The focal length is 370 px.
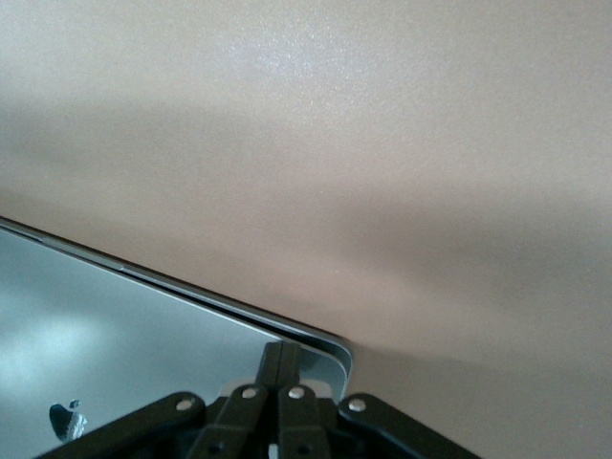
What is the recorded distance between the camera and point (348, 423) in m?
0.104

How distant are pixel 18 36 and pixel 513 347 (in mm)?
276

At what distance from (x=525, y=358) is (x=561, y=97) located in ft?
0.342

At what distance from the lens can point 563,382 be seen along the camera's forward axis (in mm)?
153

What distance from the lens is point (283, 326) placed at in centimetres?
17.4

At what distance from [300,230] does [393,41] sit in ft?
0.281

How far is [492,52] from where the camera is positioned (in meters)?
0.134

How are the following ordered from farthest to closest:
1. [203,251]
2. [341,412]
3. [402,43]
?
[203,251] → [402,43] → [341,412]

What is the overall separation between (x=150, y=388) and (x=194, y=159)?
0.128 m

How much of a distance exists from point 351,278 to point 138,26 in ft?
0.493

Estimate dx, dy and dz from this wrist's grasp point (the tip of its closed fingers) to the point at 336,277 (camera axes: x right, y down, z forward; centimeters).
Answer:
(2.3, -3.9, 0.5)

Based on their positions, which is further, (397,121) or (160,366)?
(160,366)

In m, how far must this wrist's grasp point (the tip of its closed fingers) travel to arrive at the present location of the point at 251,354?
0.022

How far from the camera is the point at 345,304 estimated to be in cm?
17.0

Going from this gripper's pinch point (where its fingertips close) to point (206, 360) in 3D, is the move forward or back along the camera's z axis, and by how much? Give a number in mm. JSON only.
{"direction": "forward", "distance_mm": 24}

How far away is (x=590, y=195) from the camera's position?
5.35 inches

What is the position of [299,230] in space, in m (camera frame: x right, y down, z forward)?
(-0.004, 0.000, 0.168)

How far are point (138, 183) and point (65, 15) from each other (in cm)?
8.5

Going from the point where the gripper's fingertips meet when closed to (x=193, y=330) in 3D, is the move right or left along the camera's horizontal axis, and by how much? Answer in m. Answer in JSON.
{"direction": "left", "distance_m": 0.047}

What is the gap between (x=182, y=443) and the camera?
4.11 inches

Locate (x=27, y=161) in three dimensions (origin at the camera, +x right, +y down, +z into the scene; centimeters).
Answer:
(-15.4, -3.8, 20.0)

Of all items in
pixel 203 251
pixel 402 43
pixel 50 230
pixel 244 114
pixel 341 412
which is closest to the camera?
pixel 341 412

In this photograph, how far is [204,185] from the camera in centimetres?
17.6

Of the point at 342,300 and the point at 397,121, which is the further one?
the point at 342,300

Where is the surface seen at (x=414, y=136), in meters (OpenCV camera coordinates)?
(0.042, -0.038, 0.147)

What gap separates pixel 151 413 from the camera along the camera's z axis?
0.105 metres

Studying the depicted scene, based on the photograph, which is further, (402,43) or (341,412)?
(402,43)
